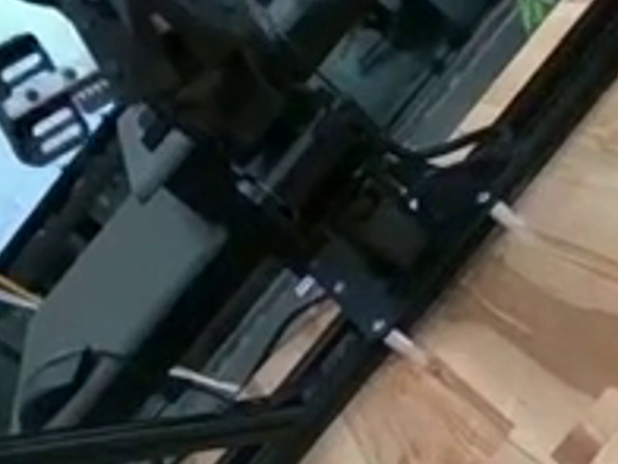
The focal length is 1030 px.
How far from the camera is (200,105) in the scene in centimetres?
53.0

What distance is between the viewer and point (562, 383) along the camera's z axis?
503 millimetres

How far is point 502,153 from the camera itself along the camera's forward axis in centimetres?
69.7

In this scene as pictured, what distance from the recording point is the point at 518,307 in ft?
1.932

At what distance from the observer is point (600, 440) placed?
1.481ft

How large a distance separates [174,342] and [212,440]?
0.360 meters

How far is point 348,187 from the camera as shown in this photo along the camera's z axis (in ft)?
2.203

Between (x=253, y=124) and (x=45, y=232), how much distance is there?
3027 mm

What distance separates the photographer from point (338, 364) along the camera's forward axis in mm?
690

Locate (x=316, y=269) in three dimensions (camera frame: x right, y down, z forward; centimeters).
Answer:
(0.8, 3.2, 82.5)

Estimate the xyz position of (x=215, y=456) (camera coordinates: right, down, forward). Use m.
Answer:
(-0.070, 0.170, 0.764)

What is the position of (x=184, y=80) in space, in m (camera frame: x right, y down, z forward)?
(-0.057, -0.069, 0.493)

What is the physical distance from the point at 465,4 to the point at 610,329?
3271mm

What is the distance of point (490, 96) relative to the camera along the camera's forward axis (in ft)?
2.738

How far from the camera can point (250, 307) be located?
1.019 m

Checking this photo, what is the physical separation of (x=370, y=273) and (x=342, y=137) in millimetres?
106
